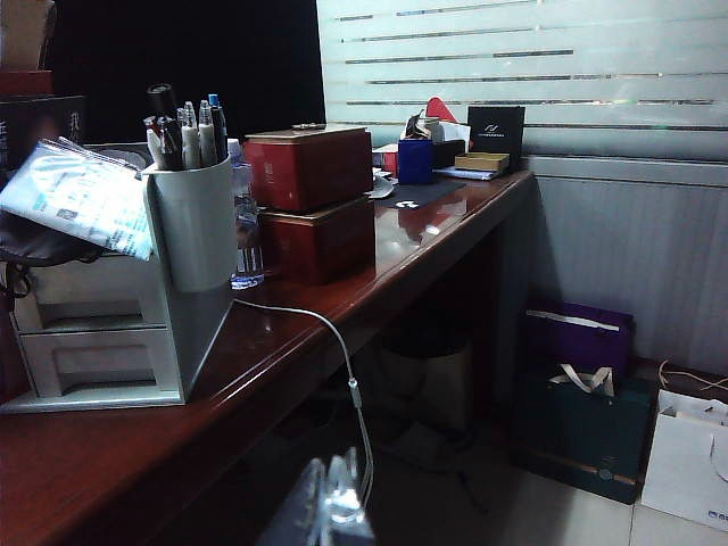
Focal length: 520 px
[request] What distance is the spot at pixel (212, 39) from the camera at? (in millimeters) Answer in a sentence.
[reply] Along the camera's viewing axis, the spot at pixel (212, 39) is 886 mm out.
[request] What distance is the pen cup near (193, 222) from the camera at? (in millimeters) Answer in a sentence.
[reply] Along the camera's viewing axis, the pen cup near (193, 222) is 383 mm out.
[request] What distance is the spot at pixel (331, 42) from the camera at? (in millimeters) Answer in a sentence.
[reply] Along the camera's viewing axis, the spot at pixel (331, 42) is 1559 mm out.
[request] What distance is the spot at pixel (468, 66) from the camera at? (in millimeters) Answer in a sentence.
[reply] Along the camera's viewing axis, the spot at pixel (468, 66) is 1366 mm out.
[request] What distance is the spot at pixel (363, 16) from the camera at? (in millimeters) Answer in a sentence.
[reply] Along the camera's viewing axis, the spot at pixel (363, 16) is 1476 mm out.
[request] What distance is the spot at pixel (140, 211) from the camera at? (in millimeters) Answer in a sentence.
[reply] Along the camera's viewing axis, the spot at pixel (140, 211) is 376 mm out.
